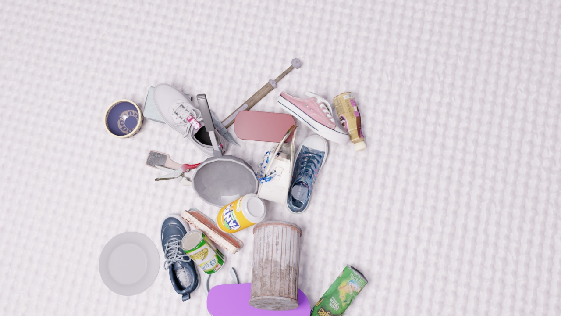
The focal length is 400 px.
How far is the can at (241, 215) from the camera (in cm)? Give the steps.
Opposite edges: (218, 226), (264, 203)
Physical size across the line of sight: about 13.7 cm
Size in pixels = sqrt((264 - 218)^2 + (226 - 203)^2) = 51 px
Distance from the camera = focal length * physical size / size in pixels = 400 * 13.7 / 51 = 107.5 cm
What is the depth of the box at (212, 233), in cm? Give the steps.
Opposite edges: (184, 210), (239, 250)
Physical size across the line of sight: about 18.7 cm
Size in pixels = sqrt((239 - 184)^2 + (250 - 210)^2) = 68 px
Distance from the camera = focal length * physical size / size in pixels = 400 * 18.7 / 68 = 110.0 cm
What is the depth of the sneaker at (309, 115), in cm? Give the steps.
Opposite edges: (281, 92), (348, 141)
Physical size across the line of sight: about 23.3 cm
Size in pixels = sqrt((348 - 281)^2 + (141 - 92)^2) = 83 px
Distance from the camera = focal length * physical size / size in pixels = 400 * 23.3 / 83 = 112.3 cm
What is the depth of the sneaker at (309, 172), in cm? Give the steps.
Opposite edges: (319, 135), (289, 210)
Physical size across the line of sight: about 22.1 cm
Size in pixels = sqrt((319 - 289)^2 + (210 - 135)^2) = 81 px
Distance from the camera = focal length * physical size / size in pixels = 400 * 22.1 / 81 = 109.1 cm
